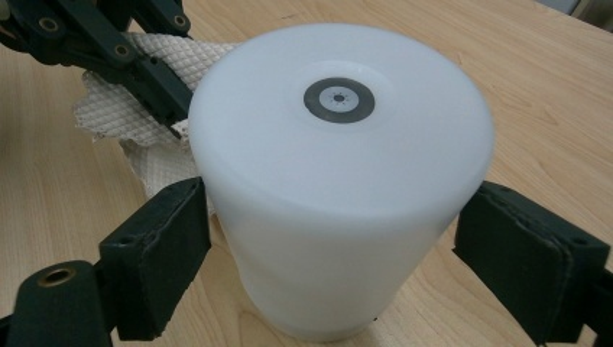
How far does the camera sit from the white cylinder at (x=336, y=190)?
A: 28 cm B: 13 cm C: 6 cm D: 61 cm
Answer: C
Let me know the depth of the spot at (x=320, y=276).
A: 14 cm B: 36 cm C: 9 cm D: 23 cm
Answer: C
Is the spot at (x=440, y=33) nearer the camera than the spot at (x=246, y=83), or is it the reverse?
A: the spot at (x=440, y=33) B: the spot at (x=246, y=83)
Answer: B
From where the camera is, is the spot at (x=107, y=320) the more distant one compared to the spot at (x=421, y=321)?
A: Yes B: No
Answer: B
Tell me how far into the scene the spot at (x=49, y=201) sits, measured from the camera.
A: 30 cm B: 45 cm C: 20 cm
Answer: C
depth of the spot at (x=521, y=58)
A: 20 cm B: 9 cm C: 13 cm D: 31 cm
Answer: D
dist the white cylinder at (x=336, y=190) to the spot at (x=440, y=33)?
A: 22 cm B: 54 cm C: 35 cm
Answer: C
